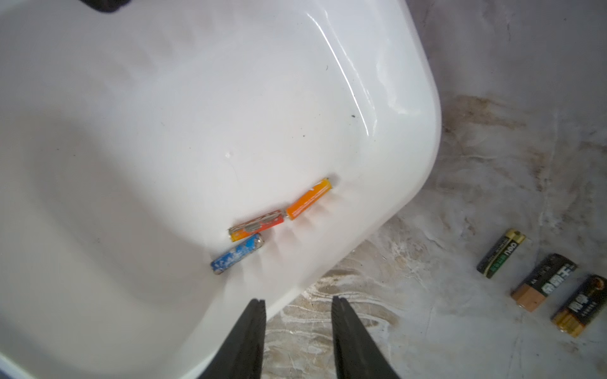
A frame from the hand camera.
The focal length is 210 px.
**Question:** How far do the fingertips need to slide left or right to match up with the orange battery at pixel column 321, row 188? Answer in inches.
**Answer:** 0.7 inches right

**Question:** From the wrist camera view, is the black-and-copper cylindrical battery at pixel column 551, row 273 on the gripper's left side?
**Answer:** no

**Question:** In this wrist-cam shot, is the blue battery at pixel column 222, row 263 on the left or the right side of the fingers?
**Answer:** left

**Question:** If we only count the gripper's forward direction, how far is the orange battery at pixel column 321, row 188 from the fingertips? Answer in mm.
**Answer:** 100 millimeters

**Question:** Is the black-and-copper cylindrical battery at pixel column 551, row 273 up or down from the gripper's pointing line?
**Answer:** down

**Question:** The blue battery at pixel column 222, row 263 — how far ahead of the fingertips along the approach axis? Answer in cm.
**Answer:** 7.0 centimeters

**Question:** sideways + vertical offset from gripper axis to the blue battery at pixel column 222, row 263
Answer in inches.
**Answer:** 2.6 inches left / 1.8 inches down

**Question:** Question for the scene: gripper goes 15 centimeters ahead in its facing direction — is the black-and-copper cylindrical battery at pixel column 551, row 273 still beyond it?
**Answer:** no

